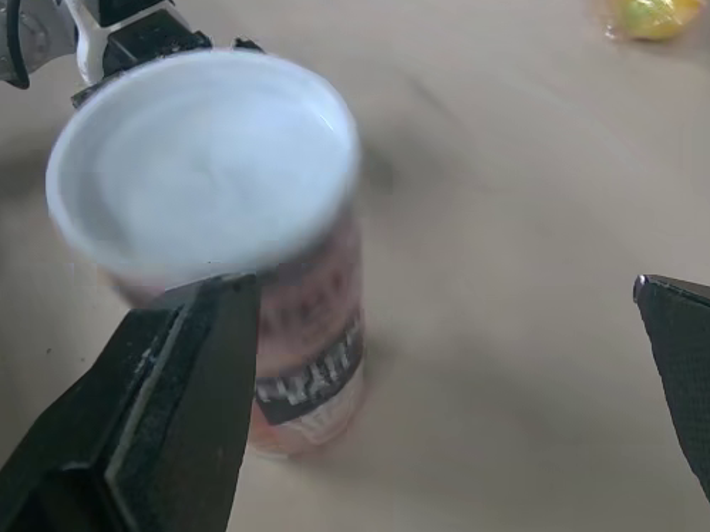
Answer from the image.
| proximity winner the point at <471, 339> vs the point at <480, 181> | point at <471, 339> |
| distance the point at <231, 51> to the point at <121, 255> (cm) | 6 |
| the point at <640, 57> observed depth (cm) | 35 |
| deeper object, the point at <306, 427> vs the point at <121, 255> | point at <306, 427> |
